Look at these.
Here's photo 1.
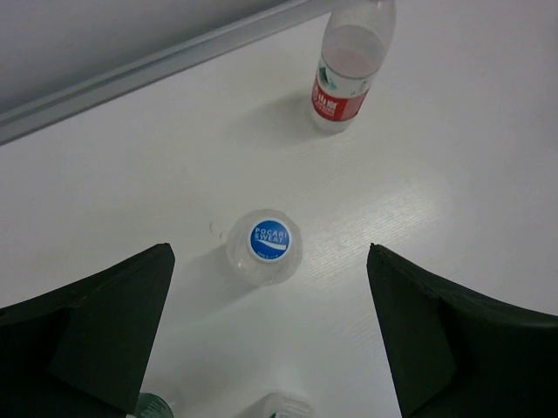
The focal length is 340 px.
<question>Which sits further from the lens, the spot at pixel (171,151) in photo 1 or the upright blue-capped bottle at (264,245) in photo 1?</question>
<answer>the spot at pixel (171,151) in photo 1</answer>
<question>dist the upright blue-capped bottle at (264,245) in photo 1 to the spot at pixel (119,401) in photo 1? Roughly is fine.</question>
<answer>0.12 m</answer>
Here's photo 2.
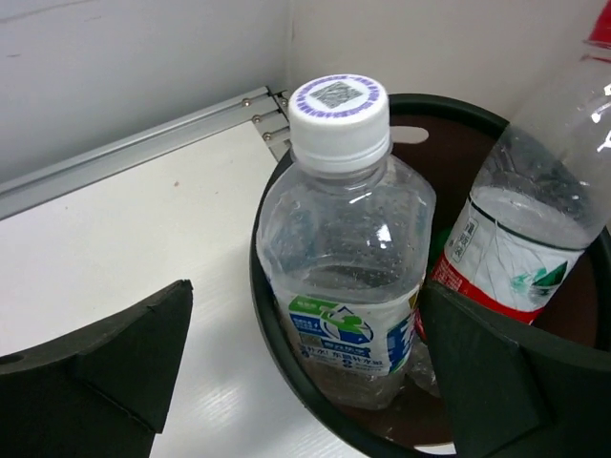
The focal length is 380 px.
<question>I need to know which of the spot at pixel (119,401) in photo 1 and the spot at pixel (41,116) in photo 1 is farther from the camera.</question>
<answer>the spot at pixel (41,116) in photo 1</answer>
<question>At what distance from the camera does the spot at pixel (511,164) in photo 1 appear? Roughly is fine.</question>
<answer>0.46 m</answer>
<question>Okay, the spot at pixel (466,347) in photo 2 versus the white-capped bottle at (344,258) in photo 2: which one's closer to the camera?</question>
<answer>the spot at pixel (466,347) in photo 2</answer>
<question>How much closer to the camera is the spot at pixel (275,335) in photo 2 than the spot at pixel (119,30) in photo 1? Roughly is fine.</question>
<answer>0.28 m</answer>
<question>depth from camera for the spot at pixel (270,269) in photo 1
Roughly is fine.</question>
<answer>0.23 m</answer>
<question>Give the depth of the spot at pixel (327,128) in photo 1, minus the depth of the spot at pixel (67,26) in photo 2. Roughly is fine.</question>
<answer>0.12 m</answer>
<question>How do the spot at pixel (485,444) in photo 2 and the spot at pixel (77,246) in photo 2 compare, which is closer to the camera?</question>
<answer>the spot at pixel (485,444) in photo 2</answer>
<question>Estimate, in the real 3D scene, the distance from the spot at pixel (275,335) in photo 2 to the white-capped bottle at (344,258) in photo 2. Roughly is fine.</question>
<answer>0.05 m</answer>
